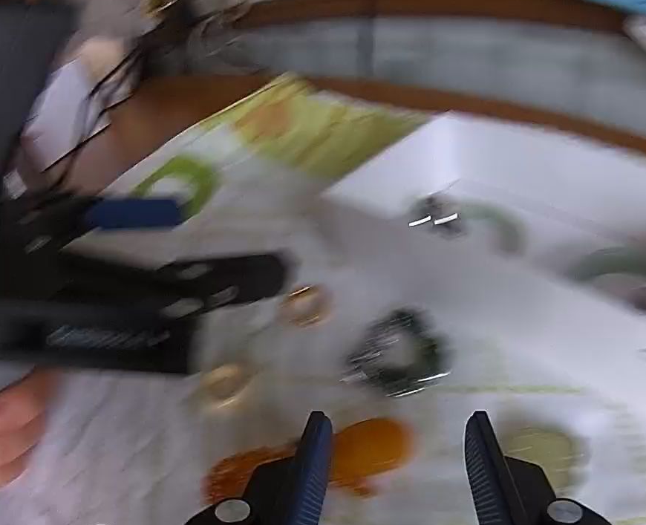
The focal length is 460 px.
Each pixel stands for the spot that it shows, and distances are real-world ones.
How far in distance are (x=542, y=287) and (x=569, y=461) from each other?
6.0 cm

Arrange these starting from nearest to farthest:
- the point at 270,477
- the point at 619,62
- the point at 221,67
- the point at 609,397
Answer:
the point at 270,477 < the point at 609,397 < the point at 619,62 < the point at 221,67

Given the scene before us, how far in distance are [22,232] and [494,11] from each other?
39.1 cm

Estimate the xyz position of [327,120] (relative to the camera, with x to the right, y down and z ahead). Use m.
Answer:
(0.001, -0.113, 0.353)

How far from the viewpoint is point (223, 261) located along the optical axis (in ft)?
0.53

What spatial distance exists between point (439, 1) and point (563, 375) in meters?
0.38

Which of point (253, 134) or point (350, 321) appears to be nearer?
point (350, 321)

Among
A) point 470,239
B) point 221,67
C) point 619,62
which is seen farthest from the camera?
point 221,67

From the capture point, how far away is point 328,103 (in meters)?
0.35

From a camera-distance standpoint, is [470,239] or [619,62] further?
[619,62]

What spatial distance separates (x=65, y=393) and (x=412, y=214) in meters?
0.22

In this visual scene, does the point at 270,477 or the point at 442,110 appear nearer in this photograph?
the point at 270,477

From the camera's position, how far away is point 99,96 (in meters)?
0.82

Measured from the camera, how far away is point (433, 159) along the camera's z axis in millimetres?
249

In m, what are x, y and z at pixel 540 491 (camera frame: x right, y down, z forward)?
(0.040, 0.042, 0.070)

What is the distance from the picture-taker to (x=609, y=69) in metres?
0.32

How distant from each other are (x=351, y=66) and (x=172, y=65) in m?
0.54

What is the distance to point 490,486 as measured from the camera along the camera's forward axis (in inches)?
3.03

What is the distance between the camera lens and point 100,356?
114 millimetres

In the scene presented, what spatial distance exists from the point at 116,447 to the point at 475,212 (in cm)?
21.8

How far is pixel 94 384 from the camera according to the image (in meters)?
0.22

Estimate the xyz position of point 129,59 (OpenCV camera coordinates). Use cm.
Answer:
(-44.7, -46.1, 89.7)

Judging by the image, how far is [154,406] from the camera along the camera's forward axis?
0.646 feet
